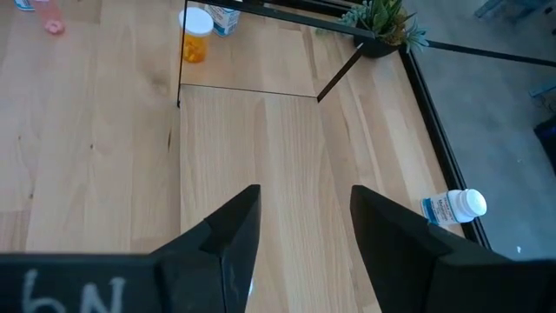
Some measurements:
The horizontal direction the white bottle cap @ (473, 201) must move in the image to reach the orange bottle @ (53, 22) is left.
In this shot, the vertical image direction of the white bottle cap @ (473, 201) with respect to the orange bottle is down.
